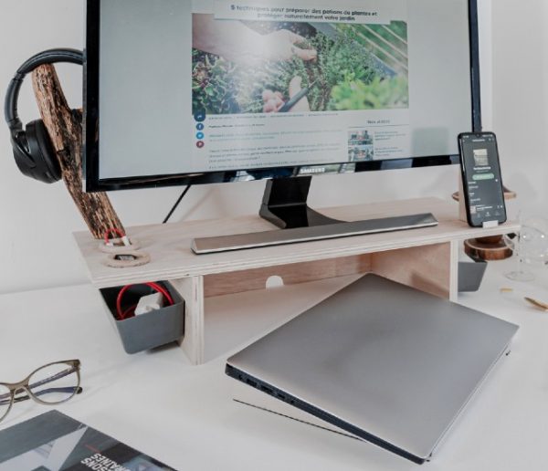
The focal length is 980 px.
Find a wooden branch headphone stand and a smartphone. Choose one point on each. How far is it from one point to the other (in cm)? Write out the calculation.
Wooden branch headphone stand: pixel (70, 151), depth ≈ 144.0 cm
Smartphone: pixel (481, 179), depth ≈ 155.7 cm
Difference across the image ≈ 62.8 cm
Depth difference = 155.7 − 144.0 = 11.7 cm
Total distance = √(difference across the image² + depth difference²) = √(62.8² + 11.7²) = 63.9 cm
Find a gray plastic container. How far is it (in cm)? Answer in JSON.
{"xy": [146, 322], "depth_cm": 137.5}
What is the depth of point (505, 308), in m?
1.560
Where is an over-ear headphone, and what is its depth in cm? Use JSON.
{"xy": [36, 130], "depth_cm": 142.2}
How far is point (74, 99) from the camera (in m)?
1.608
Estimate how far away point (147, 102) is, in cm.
138.4
